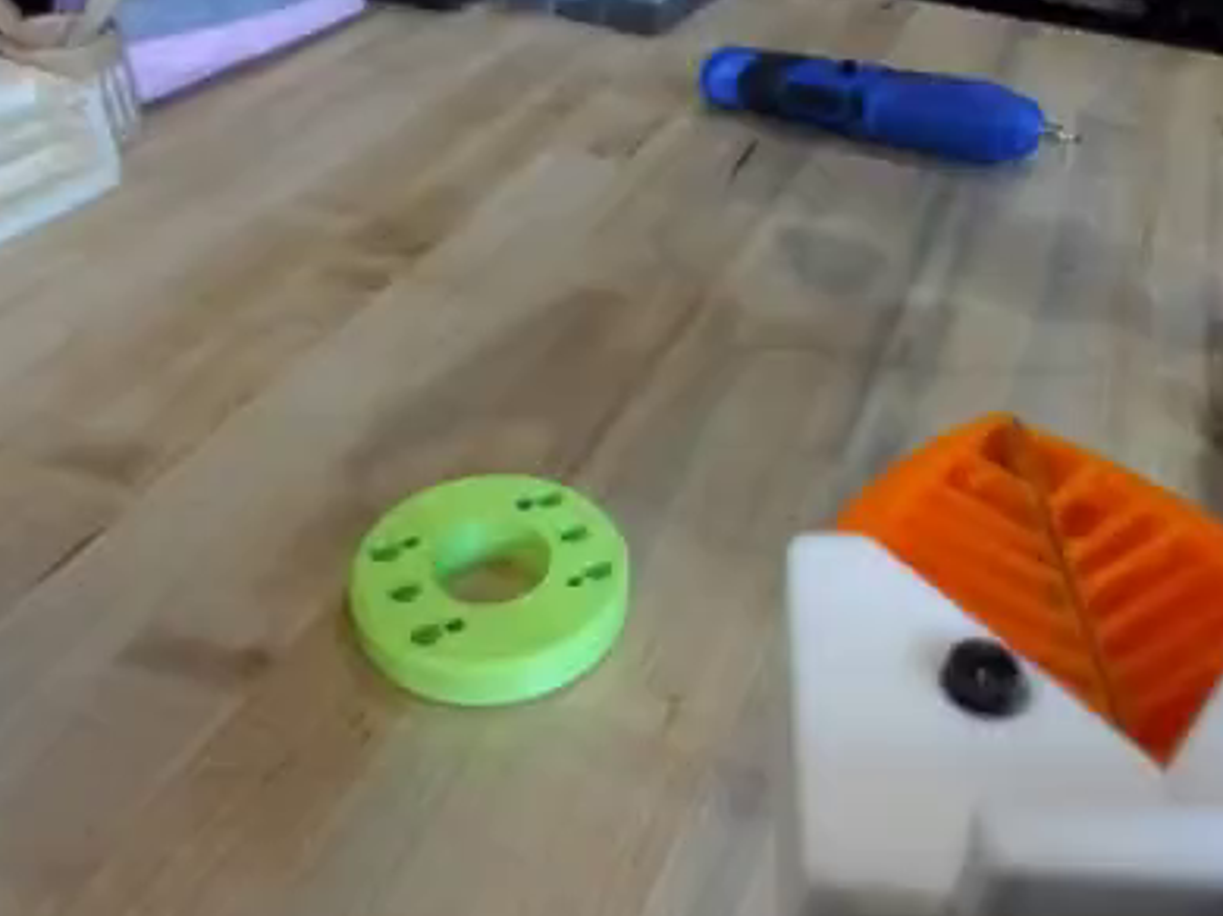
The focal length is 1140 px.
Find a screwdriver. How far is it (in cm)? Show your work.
Location: (870, 105)
Edges: (701, 77), (1042, 133)
Apparent size = sqrt((1042 - 701)^2 + (133 - 77)^2) = 346 px
Physical size ≈ 20.6 cm
Distance from the camera = focal length * physical size / apparent size = 1140 * 20.6 / 346 = 67.9 cm
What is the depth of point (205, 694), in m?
0.343
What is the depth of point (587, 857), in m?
0.310
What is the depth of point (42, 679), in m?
0.344
